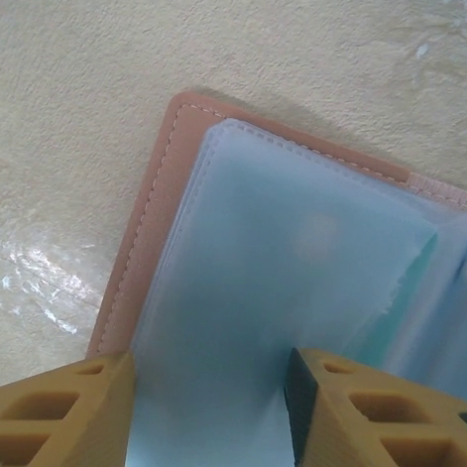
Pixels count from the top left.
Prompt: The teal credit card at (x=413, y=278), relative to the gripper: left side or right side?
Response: Right.

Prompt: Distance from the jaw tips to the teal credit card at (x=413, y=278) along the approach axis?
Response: 10 millimeters.

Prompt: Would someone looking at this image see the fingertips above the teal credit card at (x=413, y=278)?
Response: No.

